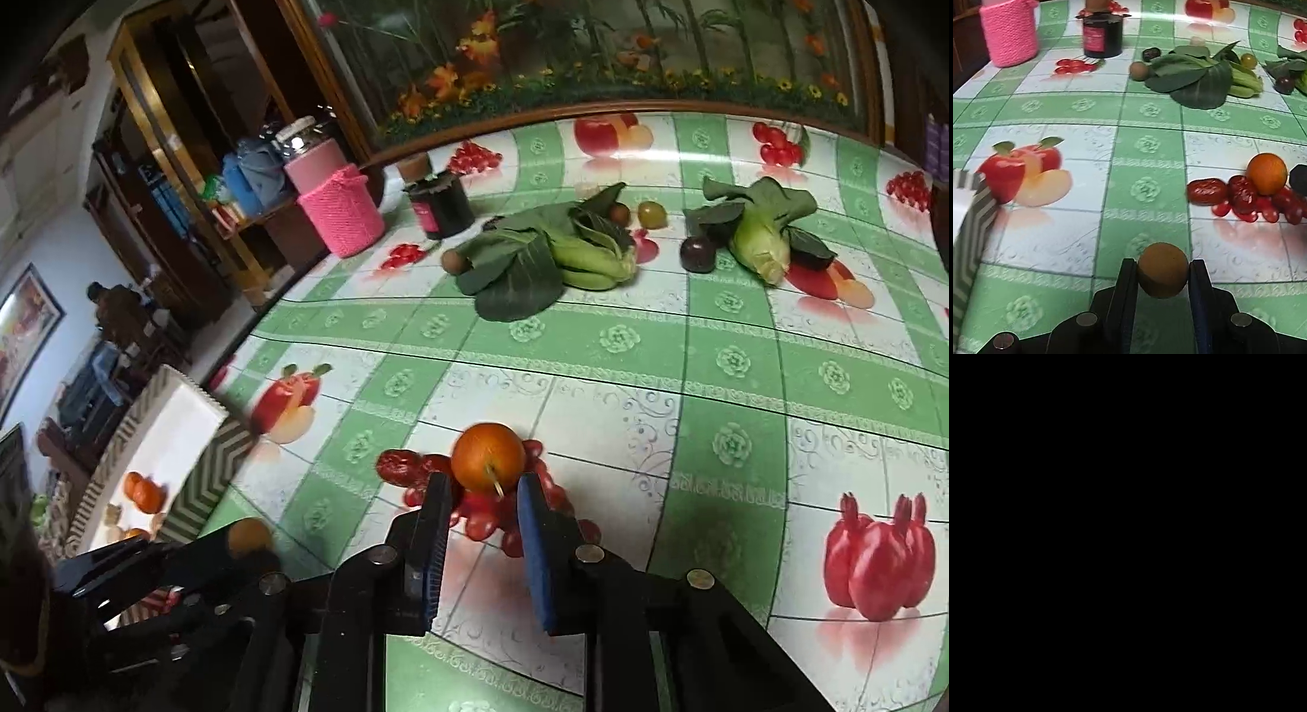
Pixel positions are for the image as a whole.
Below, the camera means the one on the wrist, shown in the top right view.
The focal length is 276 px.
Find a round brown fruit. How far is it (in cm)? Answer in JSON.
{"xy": [1163, 275], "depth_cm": 11.2}
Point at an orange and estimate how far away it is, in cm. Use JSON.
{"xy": [1266, 174], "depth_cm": 19.1}
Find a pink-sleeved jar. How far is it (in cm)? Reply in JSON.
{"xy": [1009, 6], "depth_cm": 24.9}
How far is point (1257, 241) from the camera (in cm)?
18.1
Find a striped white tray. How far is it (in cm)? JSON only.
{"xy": [955, 264], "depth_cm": 11.8}
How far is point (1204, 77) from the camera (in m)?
0.268
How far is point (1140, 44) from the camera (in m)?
0.381
